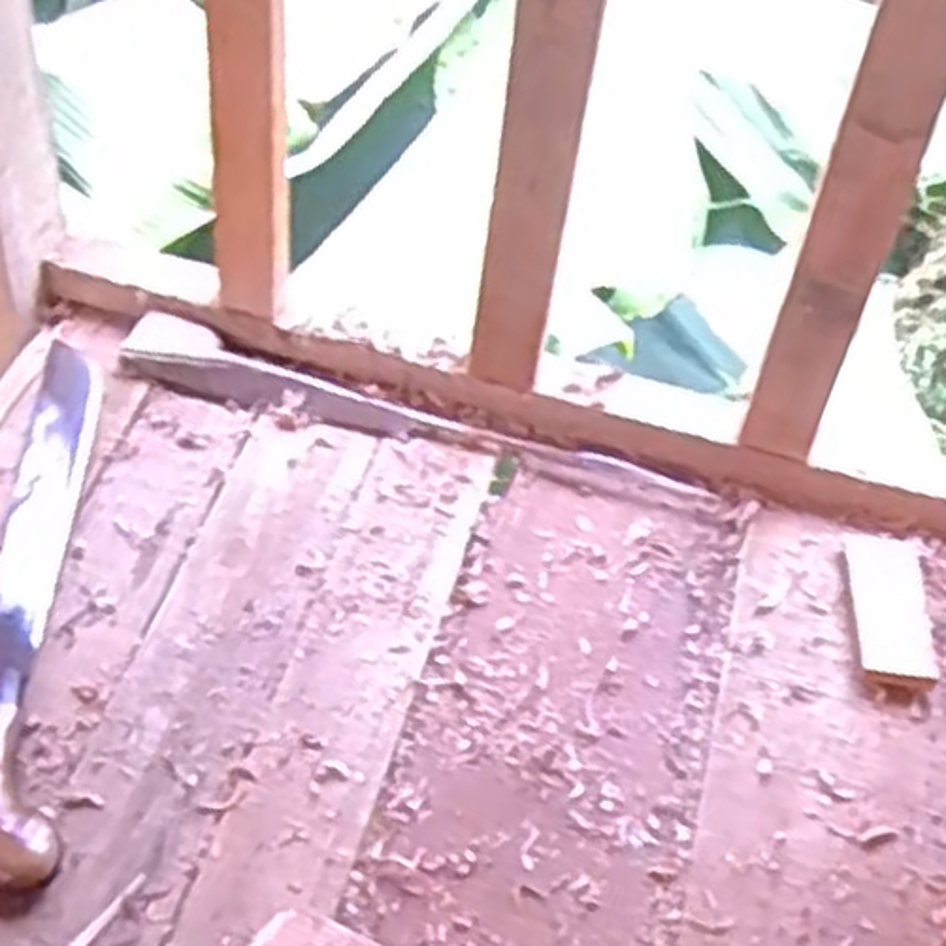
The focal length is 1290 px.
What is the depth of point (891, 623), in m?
0.86
